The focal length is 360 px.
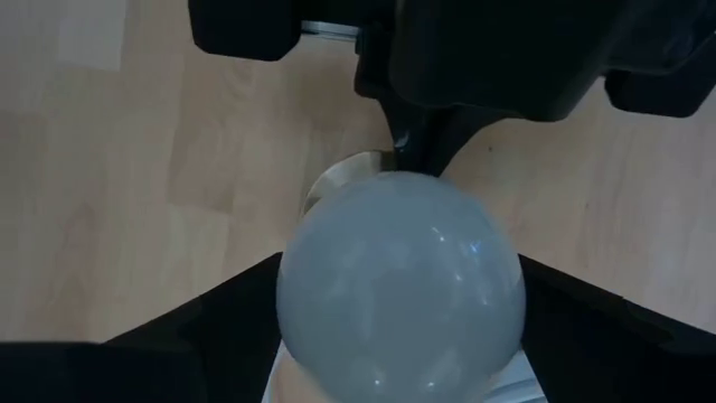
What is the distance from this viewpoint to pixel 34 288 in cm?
23.4

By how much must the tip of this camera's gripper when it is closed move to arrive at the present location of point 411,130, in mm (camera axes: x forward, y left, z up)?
(50, -11, 50)

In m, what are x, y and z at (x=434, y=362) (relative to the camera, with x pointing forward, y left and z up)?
(0.073, -0.015, -0.032)

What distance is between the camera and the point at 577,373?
74 millimetres

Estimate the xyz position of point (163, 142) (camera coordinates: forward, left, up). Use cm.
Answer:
(22.6, 12.4, 3.8)

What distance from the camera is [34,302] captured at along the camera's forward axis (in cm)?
23.5

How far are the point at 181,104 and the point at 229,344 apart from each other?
198mm

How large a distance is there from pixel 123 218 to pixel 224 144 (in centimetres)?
8.1

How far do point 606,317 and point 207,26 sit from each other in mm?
139

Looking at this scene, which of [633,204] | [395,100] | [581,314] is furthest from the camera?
[633,204]

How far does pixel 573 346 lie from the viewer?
7.5cm

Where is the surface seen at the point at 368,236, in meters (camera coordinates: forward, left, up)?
(0.077, -0.002, -0.007)

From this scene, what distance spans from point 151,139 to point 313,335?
204 millimetres

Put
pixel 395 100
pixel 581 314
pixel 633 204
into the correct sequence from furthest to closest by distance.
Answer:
pixel 633 204
pixel 395 100
pixel 581 314

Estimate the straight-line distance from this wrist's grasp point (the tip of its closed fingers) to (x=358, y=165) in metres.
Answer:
0.11

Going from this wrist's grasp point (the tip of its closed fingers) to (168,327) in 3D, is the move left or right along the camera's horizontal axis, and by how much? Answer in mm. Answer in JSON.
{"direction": "left", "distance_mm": 44}

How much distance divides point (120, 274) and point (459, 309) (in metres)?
0.24

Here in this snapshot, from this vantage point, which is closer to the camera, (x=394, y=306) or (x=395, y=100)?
(x=394, y=306)

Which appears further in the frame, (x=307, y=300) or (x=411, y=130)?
(x=411, y=130)

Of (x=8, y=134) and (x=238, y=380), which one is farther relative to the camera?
(x=8, y=134)

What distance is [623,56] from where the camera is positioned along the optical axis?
79 mm

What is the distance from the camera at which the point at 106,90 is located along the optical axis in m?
0.23

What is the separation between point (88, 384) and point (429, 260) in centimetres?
5.7

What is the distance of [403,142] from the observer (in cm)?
16.3

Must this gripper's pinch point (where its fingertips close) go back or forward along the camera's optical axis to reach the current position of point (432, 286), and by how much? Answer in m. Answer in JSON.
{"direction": "back", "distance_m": 0.035}

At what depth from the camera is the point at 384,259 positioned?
75mm

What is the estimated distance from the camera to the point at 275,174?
22.4cm
